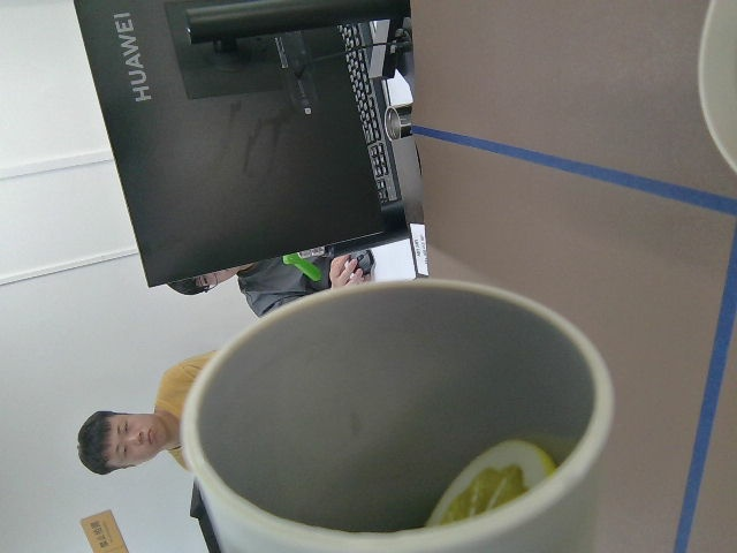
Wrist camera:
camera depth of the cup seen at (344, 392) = 14.3 cm
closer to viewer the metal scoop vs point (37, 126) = No metal scoop visible
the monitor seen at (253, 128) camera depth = 67.5 cm
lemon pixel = (494, 484)
